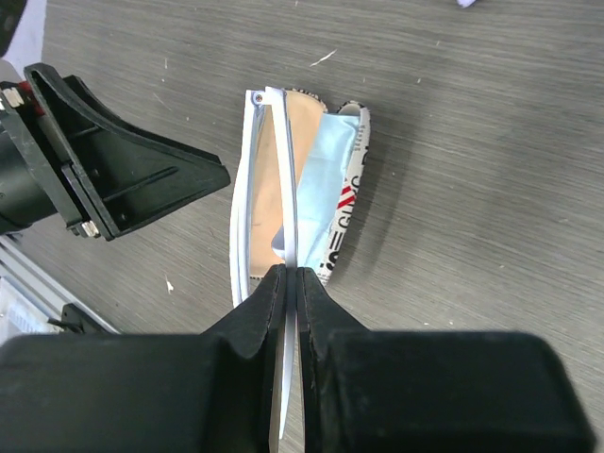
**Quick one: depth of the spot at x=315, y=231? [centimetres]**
29.7 centimetres.

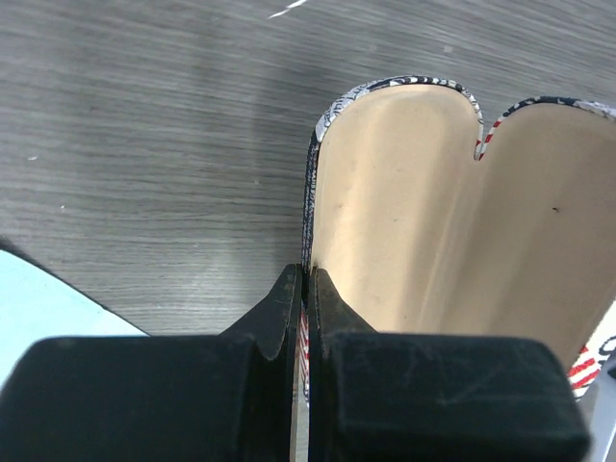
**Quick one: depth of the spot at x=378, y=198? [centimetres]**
14.0 centimetres.

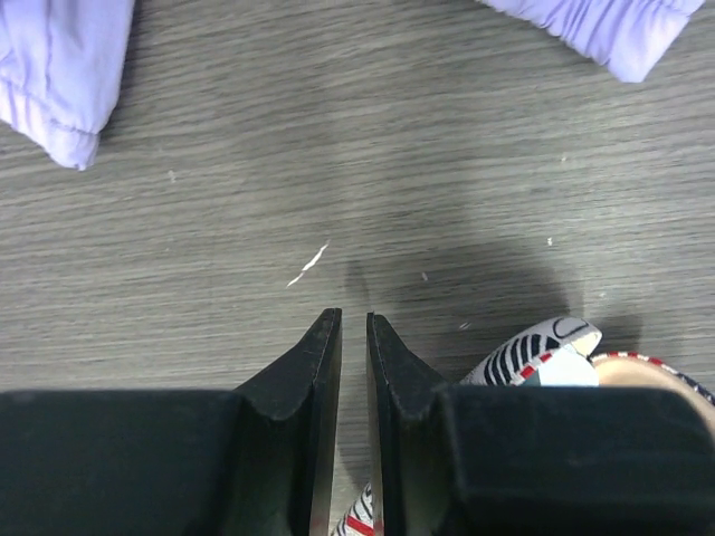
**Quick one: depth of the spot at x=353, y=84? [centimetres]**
13.0 centimetres.

